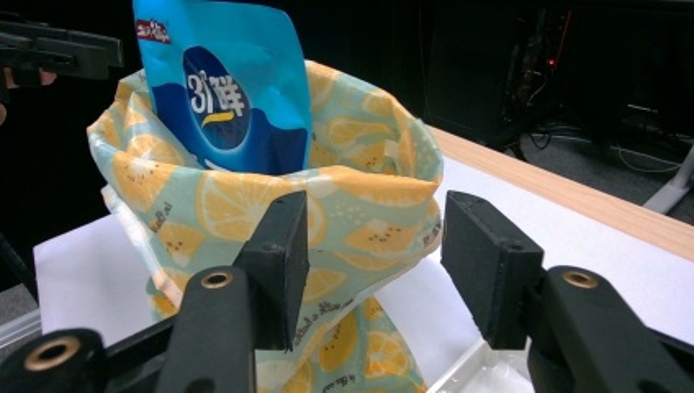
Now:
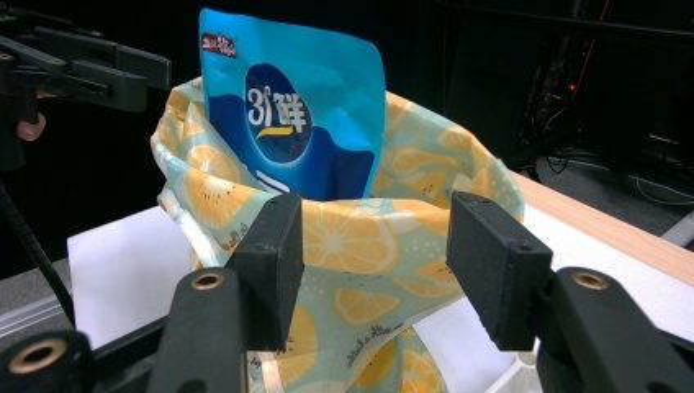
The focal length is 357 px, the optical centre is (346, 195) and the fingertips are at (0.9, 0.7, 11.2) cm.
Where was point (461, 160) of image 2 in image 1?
[391, 126]
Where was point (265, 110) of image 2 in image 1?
[206, 96]
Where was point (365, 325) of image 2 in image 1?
[312, 302]
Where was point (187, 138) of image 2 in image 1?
[128, 128]
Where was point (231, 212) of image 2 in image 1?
[156, 193]
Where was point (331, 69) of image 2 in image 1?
[256, 45]
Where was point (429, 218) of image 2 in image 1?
[346, 181]
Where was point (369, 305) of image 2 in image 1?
[314, 281]
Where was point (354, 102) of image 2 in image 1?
[282, 77]
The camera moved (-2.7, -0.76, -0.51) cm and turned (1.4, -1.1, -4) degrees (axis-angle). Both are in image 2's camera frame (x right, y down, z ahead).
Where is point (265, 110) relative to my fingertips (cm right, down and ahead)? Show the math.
In image 1: (206, 96)
Lens distortion: small
With the camera's turn undone = (206, 96) rotated by (-1.4, 1.1, 4) degrees = (222, 97)
Disparity in x = 222 − 265 = -43 px
Pixels from centre = 222 − 346 = -124 px
Depth = (focal length × move right − pixels from centre × move ahead) ÷ disparity = (357 × (-2.7) − (-124) × (-0.51)) ÷ (-43) = (-963.9 − 63.24) ÷ (-43) = -1027.14 ÷ (-43) = 23.9 cm
Right of the camera = (x − centre x) × depth ÷ focal length = (265 − 346) × 23.9 ÷ 357 = -5.4 cm
Down from the camera = (y − centre y) × depth ÷ focal length = (110 − 195) × 23.9 ÷ 357 = -5.7 cm
From the fingertips = (right, down, depth) − fingertips = (-5.4, -5.7, 23.9) − (0.9, 0.7, 11.2) = (-6.3, -6.4, 12.7) cm
Between the fingers? no
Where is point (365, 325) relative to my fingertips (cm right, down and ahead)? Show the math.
In image 1: (312, 302)
Lens distortion: small
With the camera's turn undone = (312, 302) rotated by (-1.4, 1.1, 4) degrees = (311, 309)
Disparity in x = 311 − 365 = -54 px
Pixels from centre = 311 − 346 = -35 px
Depth = (focal length × move right − pixels from centre × move ahead) ÷ disparity = (357 × (-2.7) − (-35) × (-0.51)) ÷ (-54) = (-963.9 − 17.85) ÷ (-54) = -981.75 ÷ (-54) = 18.2 cm
Right of the camera = (x − centre x) × depth ÷ focal length = (365 − 346) × 18.2 ÷ 357 = 1.0 cm
Down from the camera = (y − centre y) × depth ÷ focal length = (325 − 195) × 18.2 ÷ 357 = 6.6 cm
From the fingertips = (right, down, depth) − fingertips = (1.0, 6.6, 18.2) − (0.9, 0.7, 11.2) = (0.1, 5.9, 7.0) cm
Between the fingers? no
